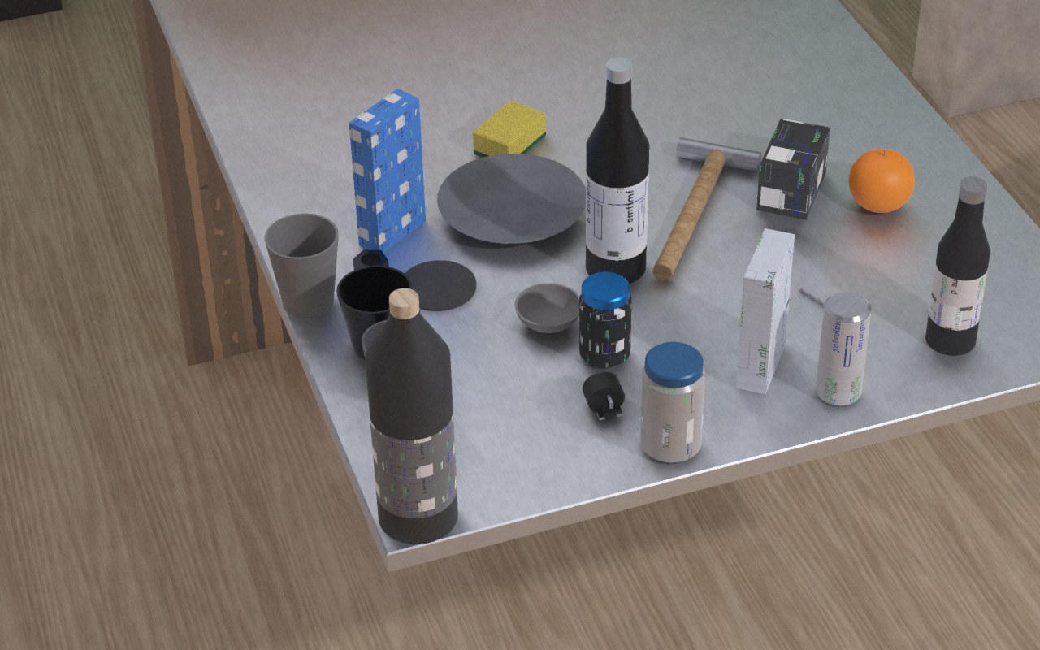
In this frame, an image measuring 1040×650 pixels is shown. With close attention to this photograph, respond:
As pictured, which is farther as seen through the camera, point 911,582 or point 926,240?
point 911,582

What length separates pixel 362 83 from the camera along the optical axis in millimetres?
3016

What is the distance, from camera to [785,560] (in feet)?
11.438

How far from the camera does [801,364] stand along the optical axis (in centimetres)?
254.6

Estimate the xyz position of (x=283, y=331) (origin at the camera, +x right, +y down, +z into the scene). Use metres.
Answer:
(-0.429, 0.011, 3.900)

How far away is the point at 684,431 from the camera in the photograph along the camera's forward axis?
2.386m

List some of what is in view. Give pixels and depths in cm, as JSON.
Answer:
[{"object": "bowl", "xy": [548, 307], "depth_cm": 262.7}]

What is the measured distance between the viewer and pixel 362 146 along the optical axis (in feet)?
8.588

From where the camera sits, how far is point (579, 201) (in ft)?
9.065

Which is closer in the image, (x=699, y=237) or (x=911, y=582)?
(x=699, y=237)

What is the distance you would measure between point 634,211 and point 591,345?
0.611ft

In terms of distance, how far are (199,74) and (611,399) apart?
91.9cm

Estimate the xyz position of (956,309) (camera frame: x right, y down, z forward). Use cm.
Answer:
(51.0, -1.9, 250.7)

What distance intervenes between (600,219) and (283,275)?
1.272 ft

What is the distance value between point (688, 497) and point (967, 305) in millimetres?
1164

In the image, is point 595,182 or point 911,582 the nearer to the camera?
point 595,182

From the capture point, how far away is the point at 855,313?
94.81 inches

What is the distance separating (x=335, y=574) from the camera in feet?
11.409
